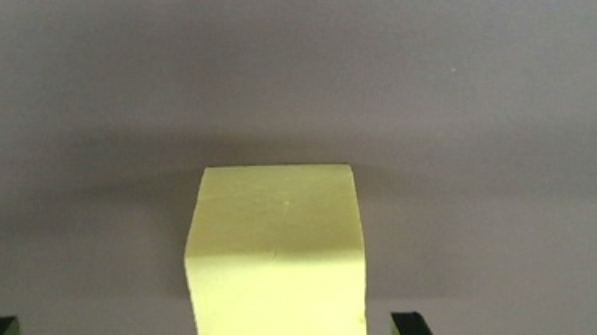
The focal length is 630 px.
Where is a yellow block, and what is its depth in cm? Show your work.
Pixel: (273, 247)
Endpoints: (186, 273), (363, 267)
Size in pixels = sqrt((363 - 186)^2 + (273 - 267)^2) = 177 px
True size: about 6.2 cm
Depth = focal length * true size / size in pixels = 630 * 6.2 / 177 = 22.1 cm
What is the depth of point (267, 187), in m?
0.248
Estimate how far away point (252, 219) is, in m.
0.231
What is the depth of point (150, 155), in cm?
26.3
